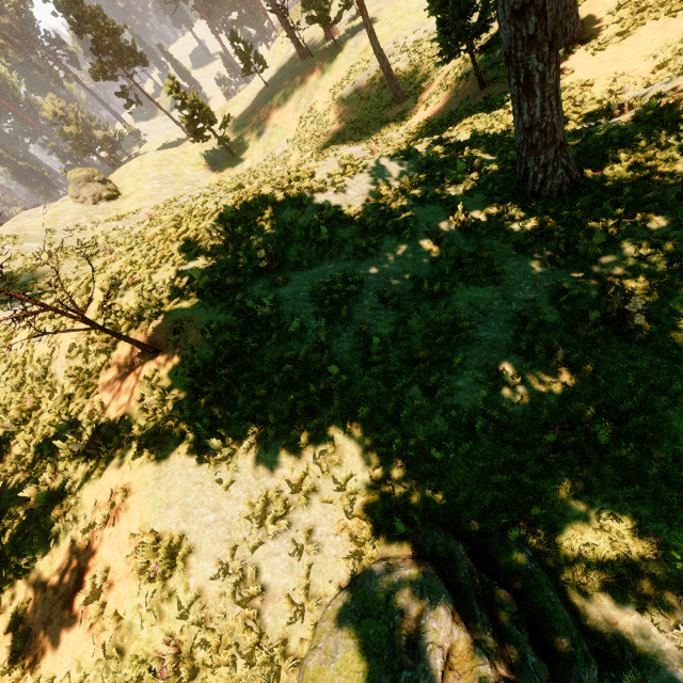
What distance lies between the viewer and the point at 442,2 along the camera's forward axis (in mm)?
14898

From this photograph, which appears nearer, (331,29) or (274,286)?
(274,286)

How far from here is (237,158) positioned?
3819cm

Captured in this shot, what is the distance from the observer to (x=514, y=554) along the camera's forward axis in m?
4.63

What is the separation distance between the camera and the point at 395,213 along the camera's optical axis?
913 cm

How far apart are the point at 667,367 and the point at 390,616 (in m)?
5.76

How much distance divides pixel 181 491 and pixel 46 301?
13.3 meters

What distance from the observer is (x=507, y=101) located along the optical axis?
13.7 meters

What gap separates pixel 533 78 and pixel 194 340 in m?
8.83

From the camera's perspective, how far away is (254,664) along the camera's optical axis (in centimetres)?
463

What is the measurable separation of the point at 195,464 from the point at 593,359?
298 inches

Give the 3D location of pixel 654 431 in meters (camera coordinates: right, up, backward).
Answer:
(4.59, -1.32, -5.00)

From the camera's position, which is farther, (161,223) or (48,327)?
(161,223)

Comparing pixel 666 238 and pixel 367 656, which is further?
pixel 666 238

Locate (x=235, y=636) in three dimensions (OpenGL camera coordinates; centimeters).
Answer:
(-151, -420, -486)

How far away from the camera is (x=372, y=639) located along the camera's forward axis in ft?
12.9

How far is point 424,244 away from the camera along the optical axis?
8.48 m

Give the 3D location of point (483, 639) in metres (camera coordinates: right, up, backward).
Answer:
(1.55, -3.25, -3.72)

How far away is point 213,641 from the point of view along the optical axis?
4867 millimetres

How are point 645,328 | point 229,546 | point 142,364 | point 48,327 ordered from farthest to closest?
1. point 48,327
2. point 142,364
3. point 645,328
4. point 229,546

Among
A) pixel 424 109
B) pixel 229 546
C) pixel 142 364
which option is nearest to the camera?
pixel 229 546

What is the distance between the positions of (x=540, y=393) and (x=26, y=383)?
1380cm

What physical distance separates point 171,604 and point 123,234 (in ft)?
89.2
